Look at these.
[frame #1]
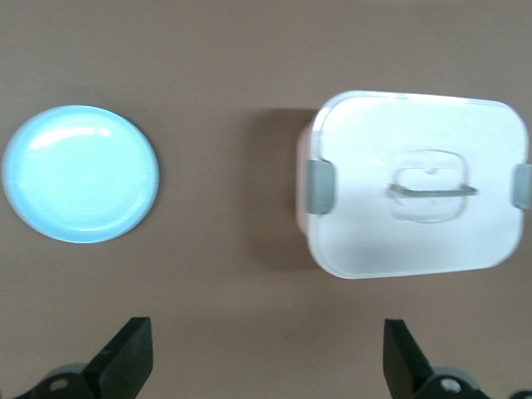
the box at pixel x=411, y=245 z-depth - 0.515 m
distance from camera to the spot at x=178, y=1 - 0.563 m
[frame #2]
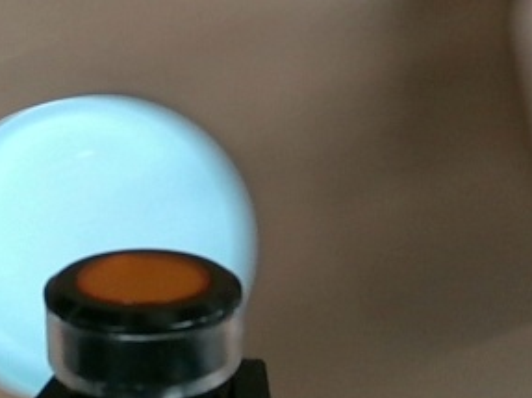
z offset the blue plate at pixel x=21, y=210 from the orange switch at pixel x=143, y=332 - 0.293 m
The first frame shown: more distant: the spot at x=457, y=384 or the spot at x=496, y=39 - the spot at x=496, y=39
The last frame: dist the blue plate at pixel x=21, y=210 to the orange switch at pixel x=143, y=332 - 0.318 m
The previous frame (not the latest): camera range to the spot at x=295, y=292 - 0.649 m
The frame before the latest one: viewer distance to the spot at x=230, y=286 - 0.624 m
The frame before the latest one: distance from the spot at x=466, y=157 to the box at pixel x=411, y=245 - 0.142 m
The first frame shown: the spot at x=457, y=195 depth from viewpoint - 0.508 m
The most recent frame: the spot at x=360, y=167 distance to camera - 0.469 m
